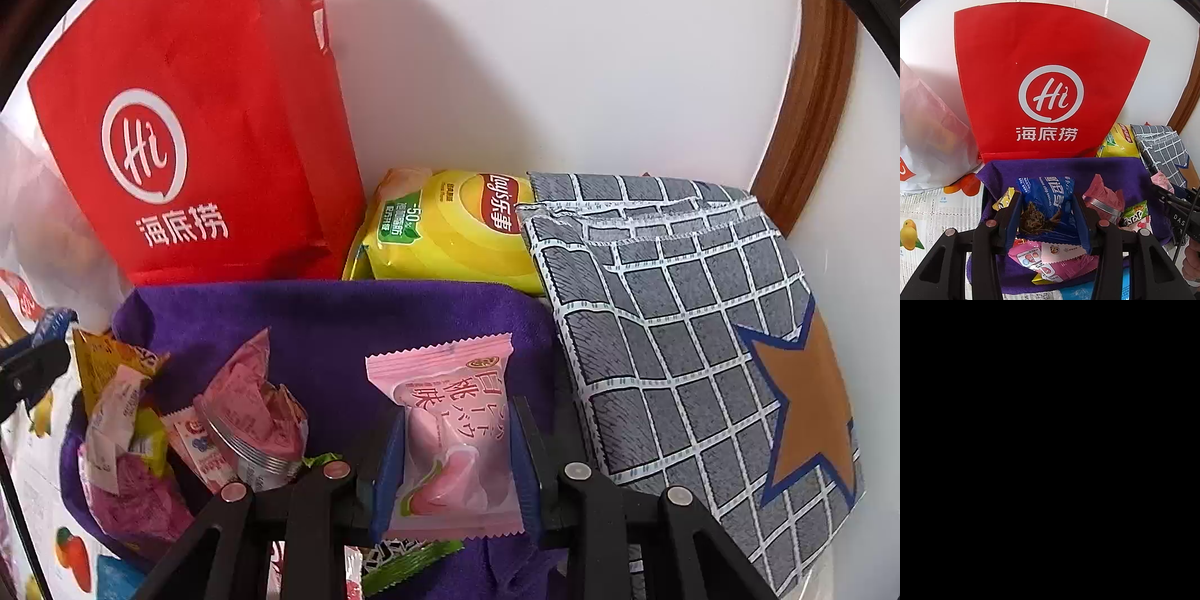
what's the gap in depth from the blue cookie packet at [1047, 203] to the pink wrapper at [1104, 201]
(in inches)
Relative to the camera, the pink wrapper at [1104, 201] is deeper than the blue cookie packet at [1047, 203] by 3.4 in.
what's the gap in depth from the red paper bag at [1049, 92] to the purple fabric bin at [1063, 167]
(in inches)
Relative to the camera, the purple fabric bin at [1063, 167] is deeper than the red paper bag at [1049, 92] by 3.7 in.
what's the gap in depth from the surface at [1073, 204] to the surface at [1004, 122]
(in inches)
Relative to the camera, the surface at [1004, 122] is deeper than the surface at [1073, 204] by 3.5 in.
Which would the camera see as farther away: the surface at [971, 138] or the surface at [965, 212]?
Of the surface at [971, 138] and the surface at [965, 212], the more distant from the viewpoint is the surface at [971, 138].
